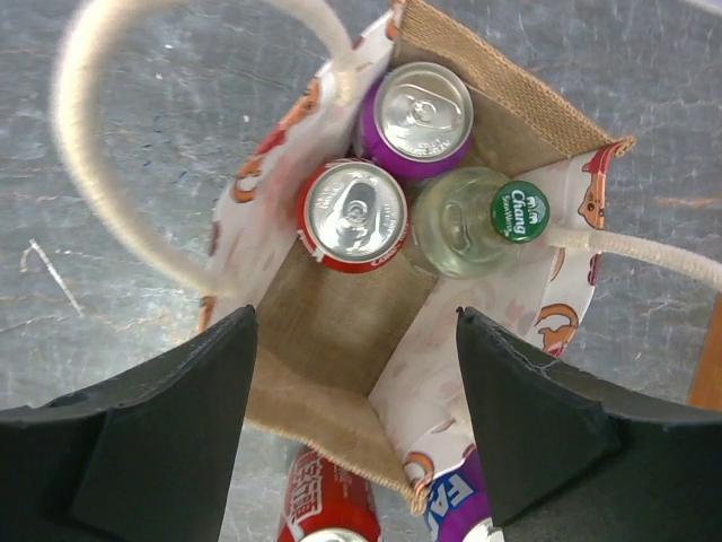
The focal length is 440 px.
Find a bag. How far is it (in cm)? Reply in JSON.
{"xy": [357, 358], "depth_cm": 34.8}
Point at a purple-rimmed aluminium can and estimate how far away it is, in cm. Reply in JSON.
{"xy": [414, 124], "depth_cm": 23.8}
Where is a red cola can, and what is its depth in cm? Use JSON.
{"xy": [352, 203], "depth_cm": 23.4}
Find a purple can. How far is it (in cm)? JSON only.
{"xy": [457, 516], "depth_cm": 25.7}
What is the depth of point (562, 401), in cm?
7.5
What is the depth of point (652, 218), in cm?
37.0
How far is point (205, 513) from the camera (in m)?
0.10
